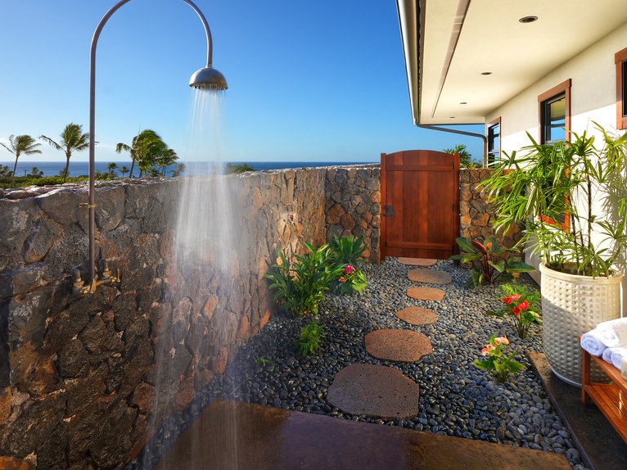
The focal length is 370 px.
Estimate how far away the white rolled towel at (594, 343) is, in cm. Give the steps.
Endpoints: (584, 333), (601, 356)
Physical size ≈ 16.0 cm
Apparent size = √((601 - 584)² + (356 - 333)²) = 29 px
Distance from the camera = focal length · physical size / apparent size = 370 · 16.0 / 29 = 204.1 cm
